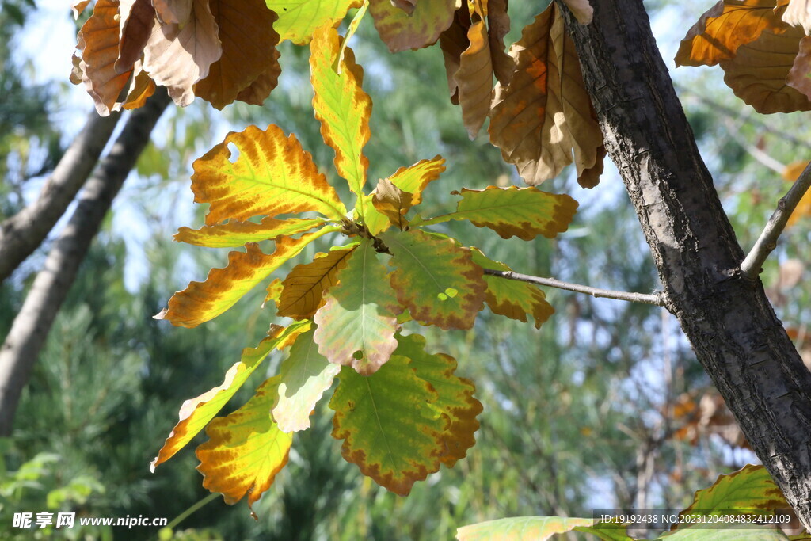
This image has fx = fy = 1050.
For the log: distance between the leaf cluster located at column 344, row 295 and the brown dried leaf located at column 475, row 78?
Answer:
They're about 20.5cm apart.
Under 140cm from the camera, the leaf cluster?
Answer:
yes
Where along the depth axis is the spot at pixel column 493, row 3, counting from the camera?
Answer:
That's 85.2cm.
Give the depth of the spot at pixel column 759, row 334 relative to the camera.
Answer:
It's 84.2cm away.
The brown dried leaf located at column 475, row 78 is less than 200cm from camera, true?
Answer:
yes
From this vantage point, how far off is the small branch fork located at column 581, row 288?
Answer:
Looks like 91.8cm.
